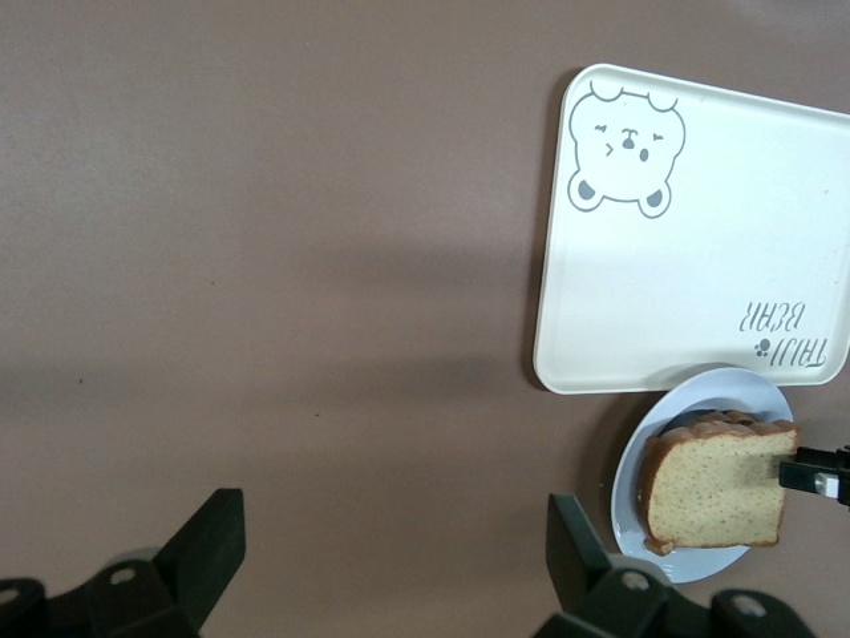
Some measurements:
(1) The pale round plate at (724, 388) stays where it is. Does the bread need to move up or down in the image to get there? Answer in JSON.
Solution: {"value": "up"}
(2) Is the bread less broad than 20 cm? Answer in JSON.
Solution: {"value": true}
